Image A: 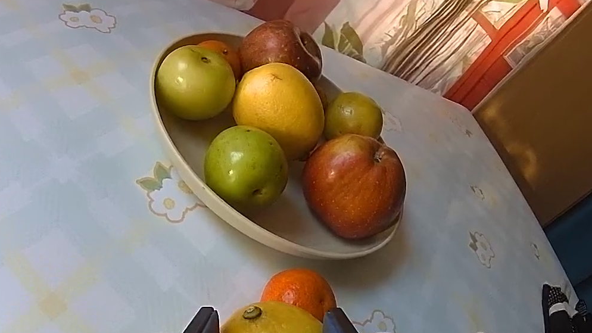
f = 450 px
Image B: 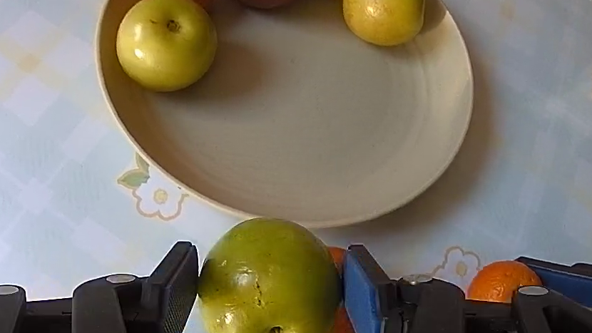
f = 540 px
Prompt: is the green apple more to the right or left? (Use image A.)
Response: Left

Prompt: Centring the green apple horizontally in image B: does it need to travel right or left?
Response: Right

